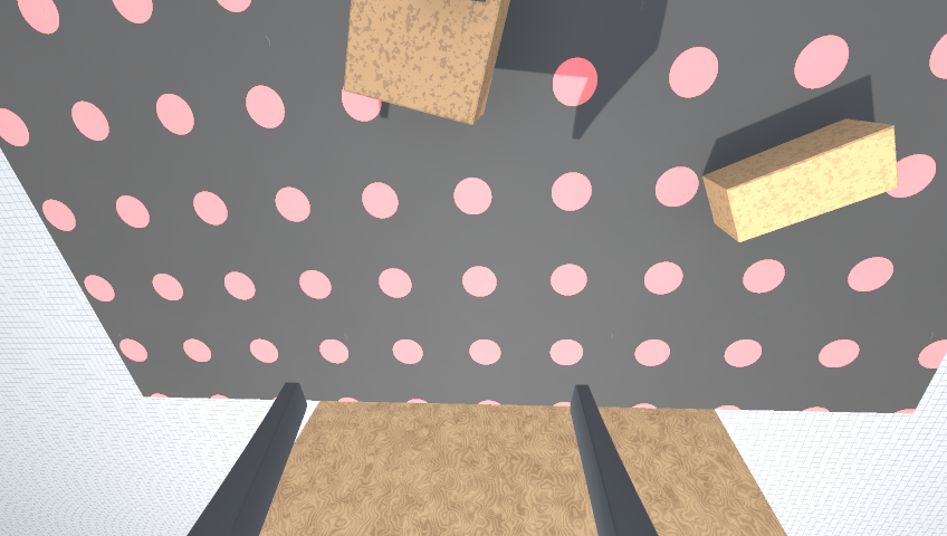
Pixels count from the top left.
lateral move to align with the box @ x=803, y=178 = Right 16.7 centimetres.
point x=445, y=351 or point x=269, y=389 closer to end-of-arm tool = Point x=445, y=351.
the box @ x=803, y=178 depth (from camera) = 18.5 centimetres.
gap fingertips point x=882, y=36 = 25.6 centimetres.
